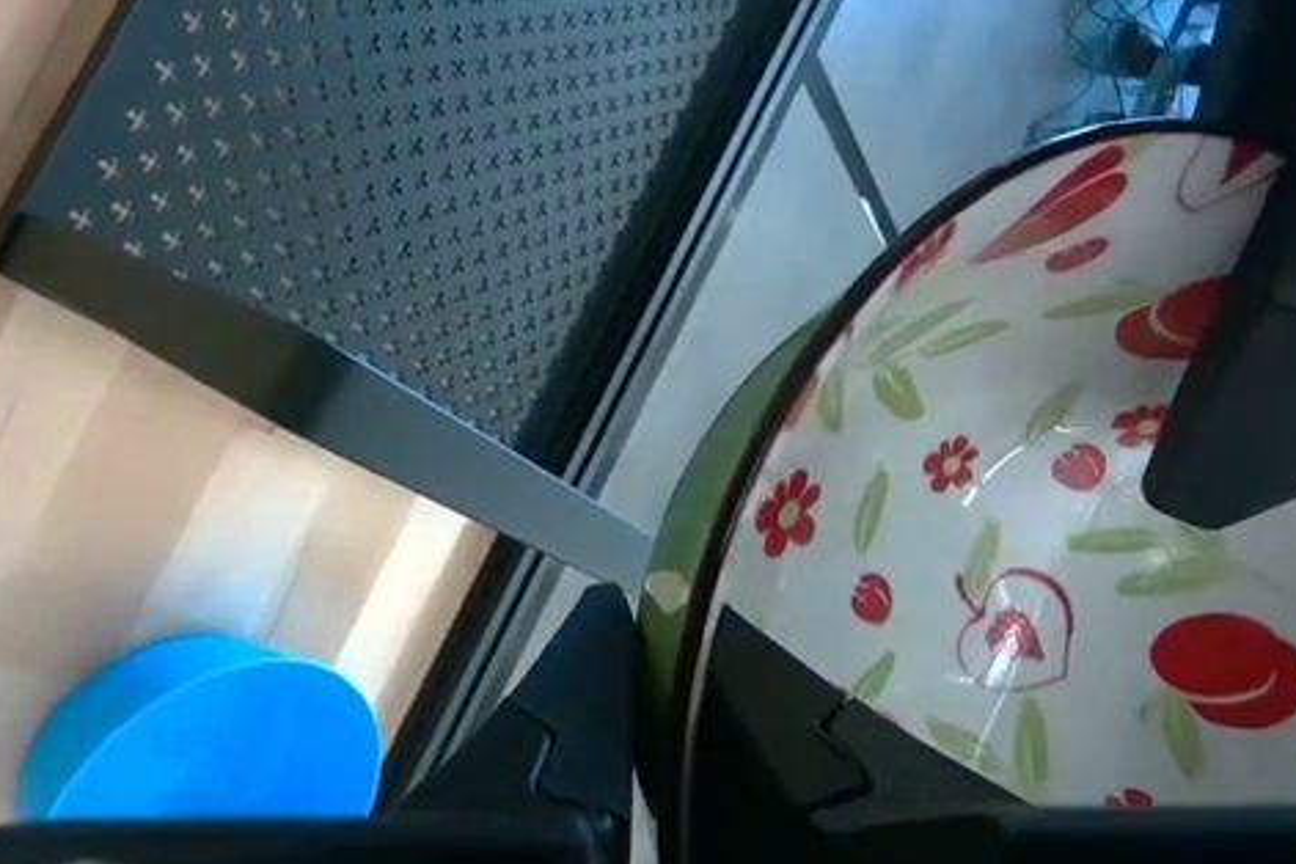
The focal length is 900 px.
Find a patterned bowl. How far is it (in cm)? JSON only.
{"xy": [1140, 661], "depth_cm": 13.7}
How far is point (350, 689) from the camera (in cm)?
30.5
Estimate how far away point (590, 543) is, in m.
0.202
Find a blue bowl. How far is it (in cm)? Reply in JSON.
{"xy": [216, 730], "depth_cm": 31.2}
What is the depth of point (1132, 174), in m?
0.099
